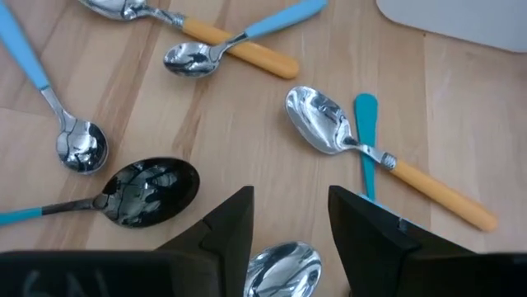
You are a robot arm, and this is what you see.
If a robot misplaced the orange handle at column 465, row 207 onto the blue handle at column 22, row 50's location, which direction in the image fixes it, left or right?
right
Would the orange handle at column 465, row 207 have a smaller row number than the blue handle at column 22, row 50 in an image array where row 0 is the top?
no
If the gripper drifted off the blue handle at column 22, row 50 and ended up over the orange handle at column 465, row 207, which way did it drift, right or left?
right
